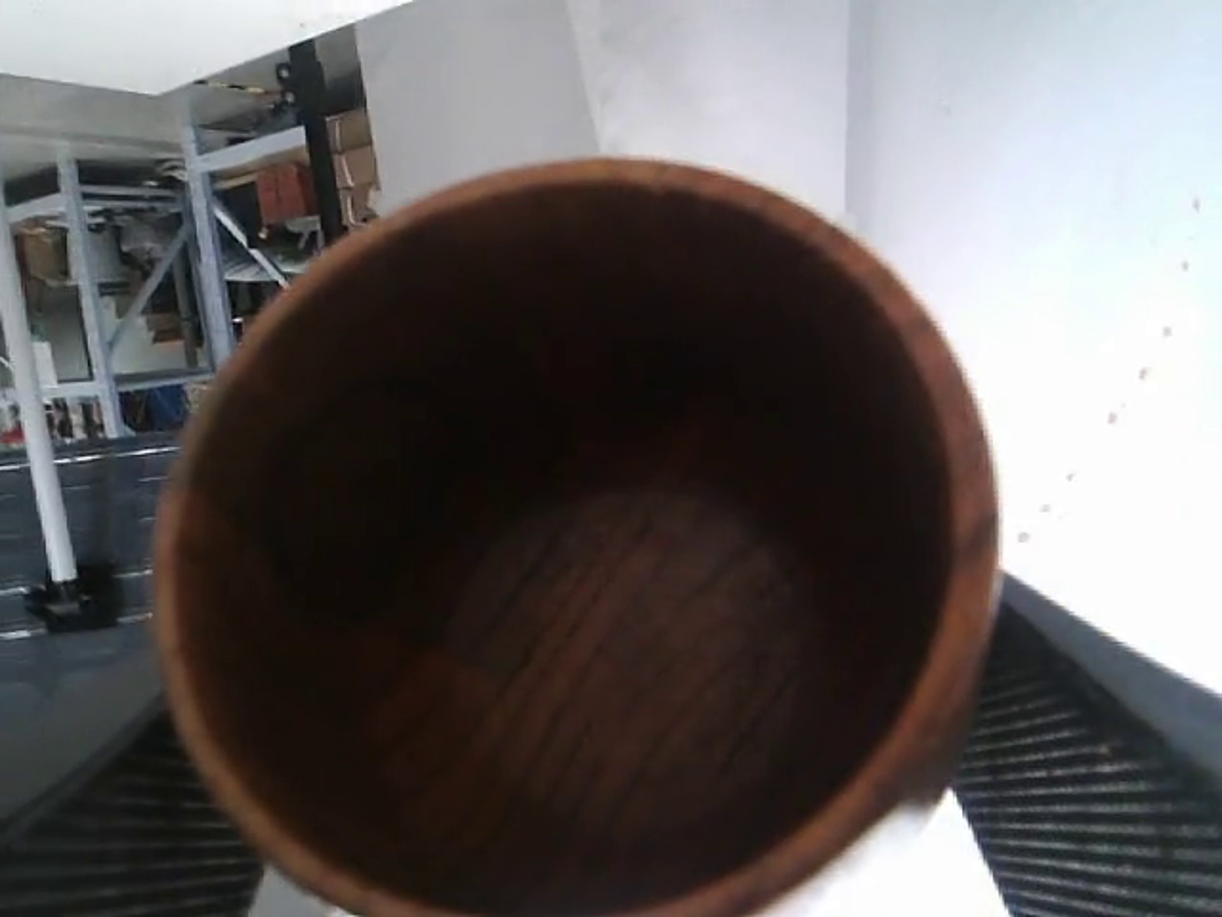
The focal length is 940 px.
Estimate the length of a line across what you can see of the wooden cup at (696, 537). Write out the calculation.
Actual size ≈ 7.4 cm
Endpoints: (157, 537), (997, 537)
Size in pixels = 997 - 157 = 840 px
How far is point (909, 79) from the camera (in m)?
0.493
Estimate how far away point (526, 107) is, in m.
0.609
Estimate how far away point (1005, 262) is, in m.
0.491
